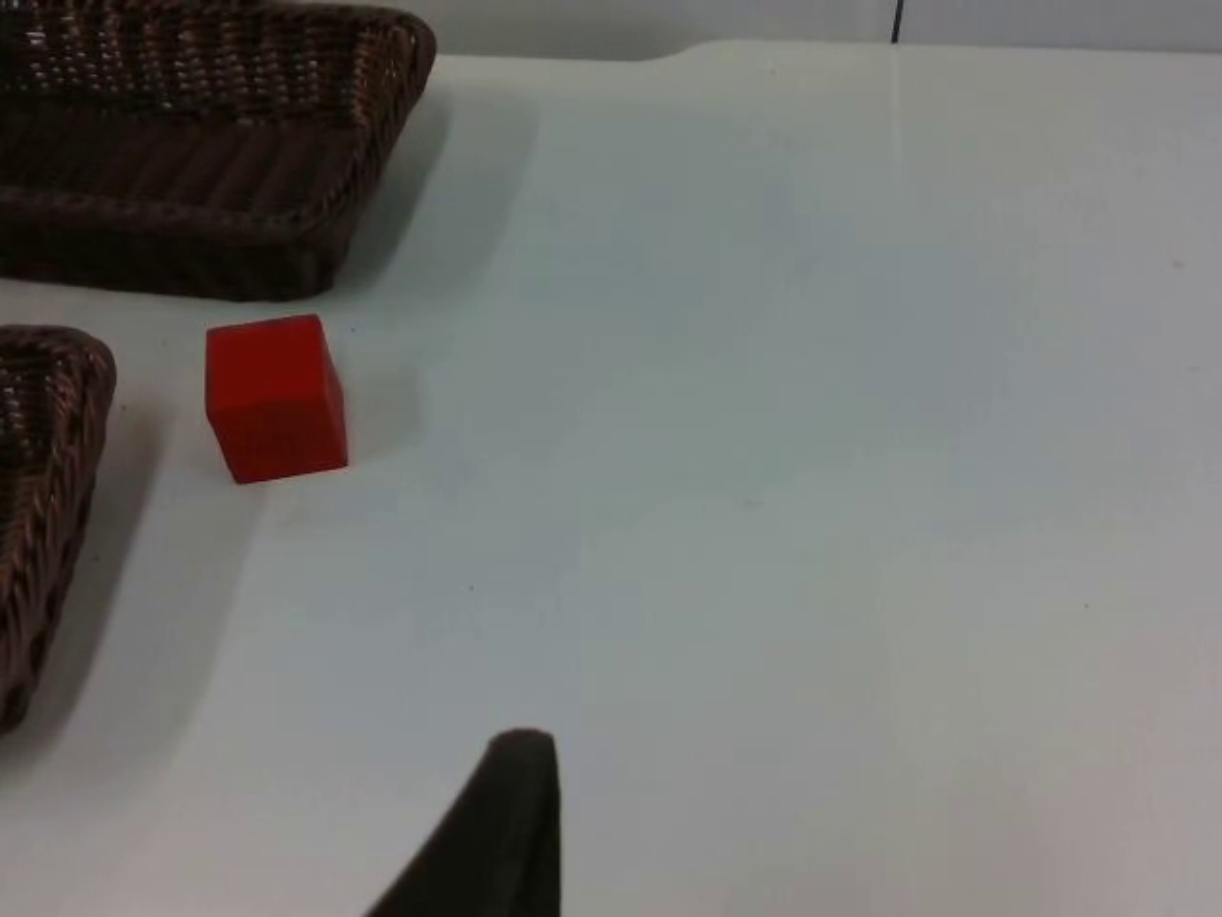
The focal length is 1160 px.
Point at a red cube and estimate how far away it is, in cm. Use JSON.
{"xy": [277, 396], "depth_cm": 46.8}
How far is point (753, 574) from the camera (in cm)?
46.4
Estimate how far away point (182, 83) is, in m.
0.66
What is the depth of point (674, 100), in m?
0.69
